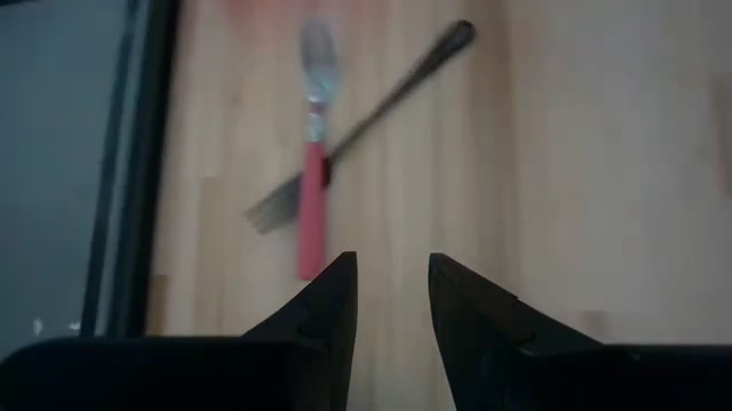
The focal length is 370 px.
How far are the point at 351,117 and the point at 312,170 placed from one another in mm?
50

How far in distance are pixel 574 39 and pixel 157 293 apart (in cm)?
35.1

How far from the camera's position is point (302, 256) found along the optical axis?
0.824 ft

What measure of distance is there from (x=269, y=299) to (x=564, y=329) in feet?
0.745

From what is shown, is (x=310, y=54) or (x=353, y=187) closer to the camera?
(x=353, y=187)

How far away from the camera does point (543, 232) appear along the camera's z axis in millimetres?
226

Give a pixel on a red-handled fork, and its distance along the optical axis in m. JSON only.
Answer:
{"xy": [311, 184], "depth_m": 0.259}

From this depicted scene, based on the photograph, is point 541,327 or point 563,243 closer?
point 541,327

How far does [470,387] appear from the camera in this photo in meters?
0.077

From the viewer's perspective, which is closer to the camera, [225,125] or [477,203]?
[477,203]

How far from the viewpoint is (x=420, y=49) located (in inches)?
10.52

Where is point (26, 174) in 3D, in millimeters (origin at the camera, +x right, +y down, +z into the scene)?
(-313, -32, 336)

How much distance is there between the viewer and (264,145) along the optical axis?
0.285m

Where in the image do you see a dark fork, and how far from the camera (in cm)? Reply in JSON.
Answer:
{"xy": [429, 63], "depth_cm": 26.3}

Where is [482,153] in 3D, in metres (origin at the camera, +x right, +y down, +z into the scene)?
(0.075, -0.036, 0.243)

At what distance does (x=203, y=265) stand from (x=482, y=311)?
256 mm

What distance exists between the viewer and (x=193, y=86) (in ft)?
1.028

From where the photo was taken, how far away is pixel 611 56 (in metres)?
0.234

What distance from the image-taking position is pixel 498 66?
251 mm
